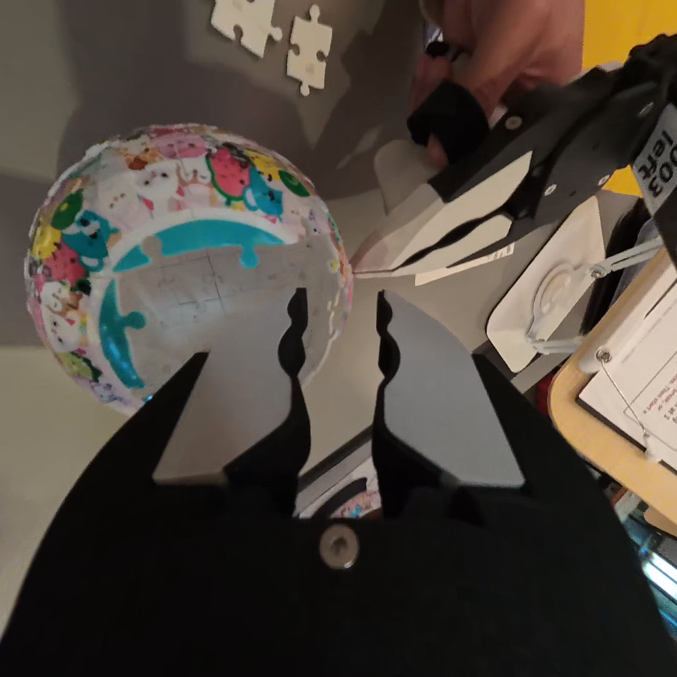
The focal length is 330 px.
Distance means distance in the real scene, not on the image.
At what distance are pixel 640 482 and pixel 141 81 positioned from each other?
45.6 cm

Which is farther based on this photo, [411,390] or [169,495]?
[411,390]

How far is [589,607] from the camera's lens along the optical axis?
4.6 cm

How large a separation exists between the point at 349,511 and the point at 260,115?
0.374 metres

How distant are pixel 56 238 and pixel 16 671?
9.6 centimetres

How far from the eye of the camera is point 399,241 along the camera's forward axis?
154mm

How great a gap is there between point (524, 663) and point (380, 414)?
43 mm

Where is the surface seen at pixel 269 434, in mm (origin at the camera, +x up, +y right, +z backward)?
(-20, -14, -71)

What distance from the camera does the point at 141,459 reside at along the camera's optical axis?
0.219 ft

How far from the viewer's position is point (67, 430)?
219 millimetres

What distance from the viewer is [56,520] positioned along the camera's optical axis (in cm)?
5.8

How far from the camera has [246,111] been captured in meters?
0.186

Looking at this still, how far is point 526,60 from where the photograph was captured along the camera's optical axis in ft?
0.468

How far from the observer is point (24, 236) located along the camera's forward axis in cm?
16.5

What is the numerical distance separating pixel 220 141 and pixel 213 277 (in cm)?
4.9

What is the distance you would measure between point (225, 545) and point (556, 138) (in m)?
0.178

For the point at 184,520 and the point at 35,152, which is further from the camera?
the point at 35,152

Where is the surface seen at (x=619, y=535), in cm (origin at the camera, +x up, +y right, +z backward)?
(-3.2, 4.7, -5.6)

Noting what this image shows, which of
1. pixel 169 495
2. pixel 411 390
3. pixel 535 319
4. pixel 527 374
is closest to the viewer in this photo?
pixel 169 495

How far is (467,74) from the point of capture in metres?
0.145

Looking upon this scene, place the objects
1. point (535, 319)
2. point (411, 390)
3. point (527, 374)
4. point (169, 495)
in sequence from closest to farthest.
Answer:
1. point (169, 495)
2. point (411, 390)
3. point (535, 319)
4. point (527, 374)

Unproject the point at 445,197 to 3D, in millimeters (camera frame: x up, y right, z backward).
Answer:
(61, 46, -137)

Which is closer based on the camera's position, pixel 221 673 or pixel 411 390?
pixel 221 673
